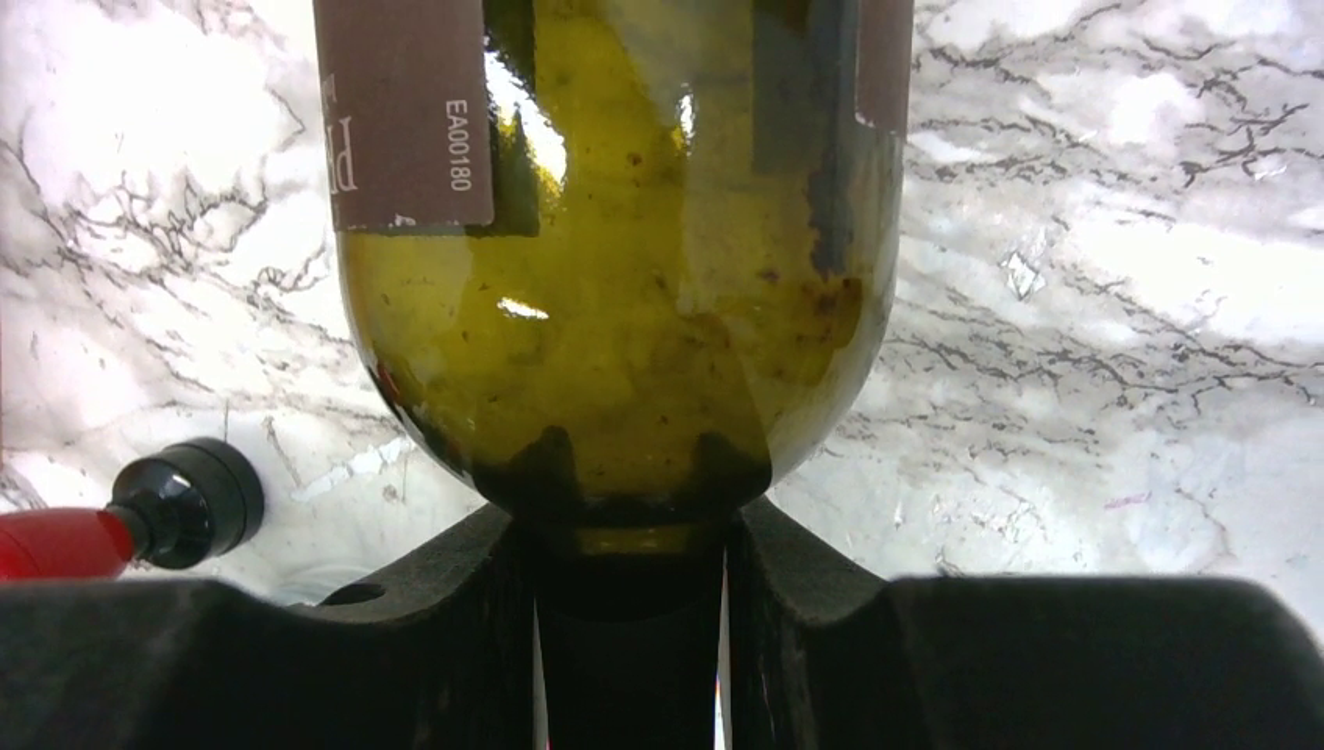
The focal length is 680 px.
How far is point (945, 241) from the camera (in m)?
0.171
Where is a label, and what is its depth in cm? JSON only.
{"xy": [397, 46], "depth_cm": 7.6}
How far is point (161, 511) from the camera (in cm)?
20.8
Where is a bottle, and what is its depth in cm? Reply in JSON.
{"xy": [614, 163], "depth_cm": 7.5}
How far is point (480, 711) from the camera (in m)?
0.077
